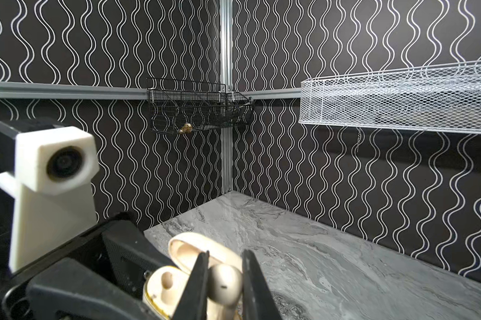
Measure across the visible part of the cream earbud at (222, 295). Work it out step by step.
Actual size ≈ 1.1 cm
Edge pixels: (207, 295), (240, 295)
Apparent size = 240 - 207 = 33 px
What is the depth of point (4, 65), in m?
0.413
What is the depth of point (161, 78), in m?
0.665
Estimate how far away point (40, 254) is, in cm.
12.8
